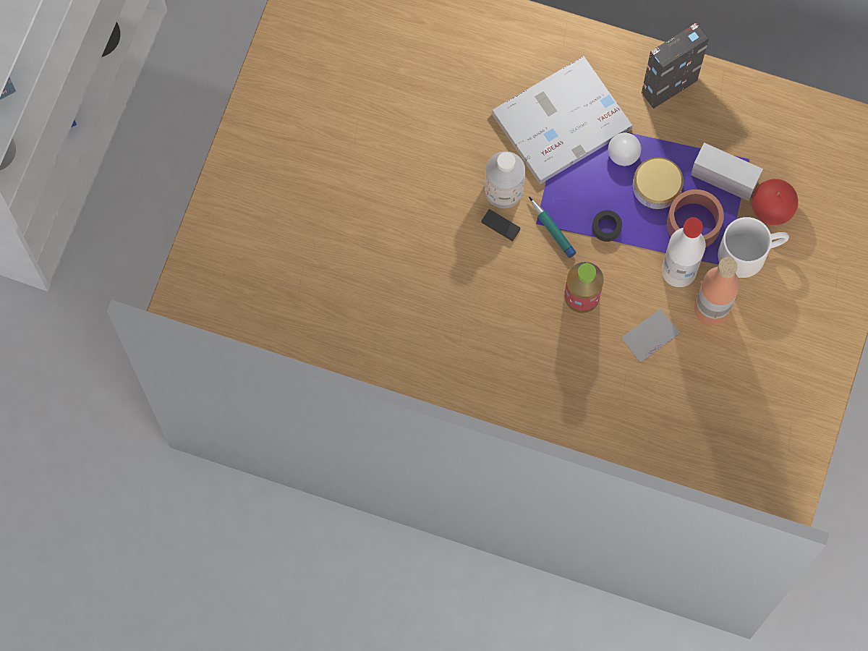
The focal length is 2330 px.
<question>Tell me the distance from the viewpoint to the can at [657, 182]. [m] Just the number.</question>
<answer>3.99</answer>
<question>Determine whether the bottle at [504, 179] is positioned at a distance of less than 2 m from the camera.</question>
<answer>No.</answer>
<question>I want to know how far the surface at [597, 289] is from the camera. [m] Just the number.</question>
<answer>3.87</answer>
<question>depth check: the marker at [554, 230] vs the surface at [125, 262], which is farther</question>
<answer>surface at [125, 262]</answer>
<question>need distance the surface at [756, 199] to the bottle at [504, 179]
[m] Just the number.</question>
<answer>0.43</answer>
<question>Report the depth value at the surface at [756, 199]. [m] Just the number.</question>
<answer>3.96</answer>
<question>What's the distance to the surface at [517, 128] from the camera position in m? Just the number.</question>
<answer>4.03</answer>
